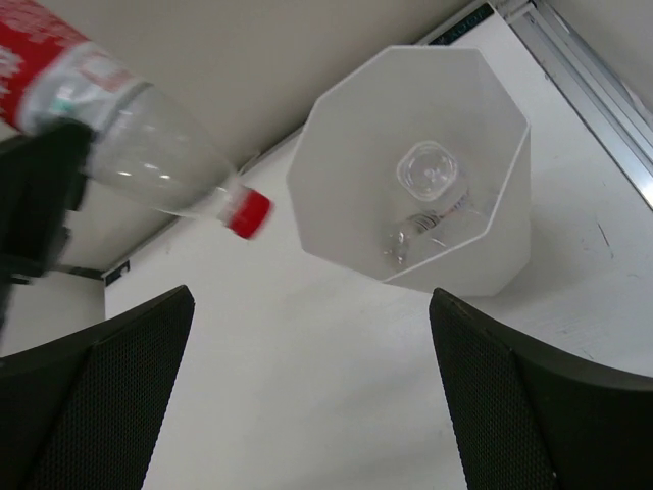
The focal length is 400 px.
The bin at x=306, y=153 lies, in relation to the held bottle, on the right side of it in the image.
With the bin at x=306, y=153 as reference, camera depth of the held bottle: closer.
